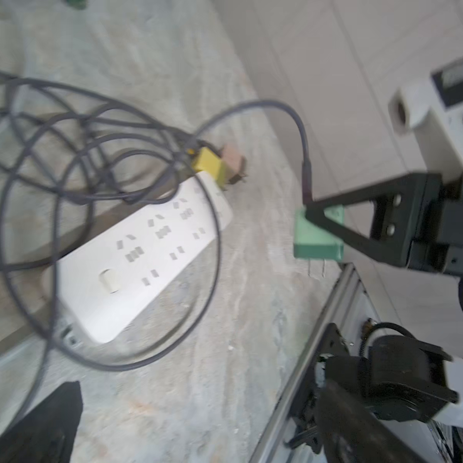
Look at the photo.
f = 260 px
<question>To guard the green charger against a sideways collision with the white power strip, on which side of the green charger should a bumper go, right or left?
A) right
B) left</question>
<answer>B</answer>
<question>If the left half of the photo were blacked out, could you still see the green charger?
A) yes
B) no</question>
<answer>A</answer>
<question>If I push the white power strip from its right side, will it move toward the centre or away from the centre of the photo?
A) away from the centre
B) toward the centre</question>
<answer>A</answer>
